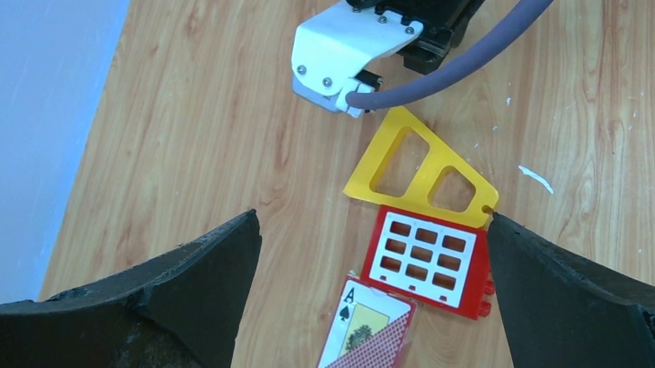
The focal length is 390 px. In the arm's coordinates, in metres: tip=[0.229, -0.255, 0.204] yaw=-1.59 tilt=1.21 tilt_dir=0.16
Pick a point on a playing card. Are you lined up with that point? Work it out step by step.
Playing card: at (362, 334)
Spot straight below the gripper: (464, 254)
Error right in the picture ≈ -0.088 m
Error up in the picture ≈ -0.061 m
Picture right, in the arm's axes = (cos(yaw), sin(yaw)) = (cos(-1.59), sin(-1.59)) = (-0.019, -1.000)
Picture up, in the arm's axes = (-sin(yaw), cos(yaw)) = (1.000, -0.019)
Move = error right × picture right + error up × picture up = -0.088 × (-0.019, -1.000) + (-0.061) × (1.000, -0.019) = (-0.059, 0.089) m
Goal = tip + move = (0.229, -0.255) + (-0.059, 0.089) = (0.170, -0.166) m
Distance to move = √((-0.059)² + 0.089²) = 0.107 m
Lined up (within 0.02 m)? 0.107 ≥ 0.02, so no
